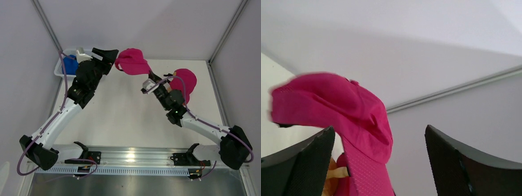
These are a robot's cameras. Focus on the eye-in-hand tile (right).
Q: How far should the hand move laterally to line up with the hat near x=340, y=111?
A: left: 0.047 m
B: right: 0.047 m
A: A
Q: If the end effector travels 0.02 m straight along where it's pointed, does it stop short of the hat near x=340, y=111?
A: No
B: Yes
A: B
